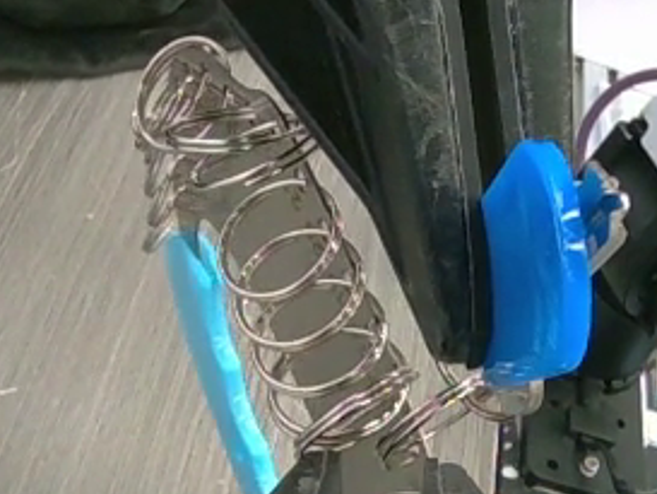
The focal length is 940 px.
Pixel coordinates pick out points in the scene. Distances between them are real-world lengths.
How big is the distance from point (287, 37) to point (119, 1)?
1.591ft

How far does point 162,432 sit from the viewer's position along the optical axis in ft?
1.46

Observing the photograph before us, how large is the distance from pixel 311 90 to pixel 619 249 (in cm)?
34.2

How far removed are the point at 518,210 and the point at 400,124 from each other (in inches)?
0.74

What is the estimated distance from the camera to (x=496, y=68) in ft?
0.35

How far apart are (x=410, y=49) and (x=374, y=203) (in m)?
0.03

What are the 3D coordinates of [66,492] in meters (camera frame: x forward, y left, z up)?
(0.412, 0.115, -0.108)

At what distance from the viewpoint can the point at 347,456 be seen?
14.1 centimetres

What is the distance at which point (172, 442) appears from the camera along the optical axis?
44.2 centimetres

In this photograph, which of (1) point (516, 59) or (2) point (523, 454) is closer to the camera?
(1) point (516, 59)

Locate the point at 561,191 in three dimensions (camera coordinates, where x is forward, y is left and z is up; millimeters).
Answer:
(94, -23, 5)

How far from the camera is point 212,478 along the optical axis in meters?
0.43

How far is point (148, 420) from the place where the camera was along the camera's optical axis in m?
0.45

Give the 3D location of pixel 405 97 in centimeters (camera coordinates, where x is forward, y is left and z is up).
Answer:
(10.9, -0.9, 1.7)

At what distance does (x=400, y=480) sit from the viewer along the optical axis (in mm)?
141

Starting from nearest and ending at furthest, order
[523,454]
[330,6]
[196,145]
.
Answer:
[330,6]
[196,145]
[523,454]

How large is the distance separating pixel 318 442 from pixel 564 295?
0.206 ft

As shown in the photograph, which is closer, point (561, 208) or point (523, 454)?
point (561, 208)

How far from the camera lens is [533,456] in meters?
0.48

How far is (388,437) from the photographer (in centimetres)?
14.0

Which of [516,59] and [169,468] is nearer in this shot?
[516,59]

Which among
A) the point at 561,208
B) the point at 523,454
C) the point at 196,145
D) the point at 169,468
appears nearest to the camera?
the point at 561,208

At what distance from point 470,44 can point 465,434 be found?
401 millimetres
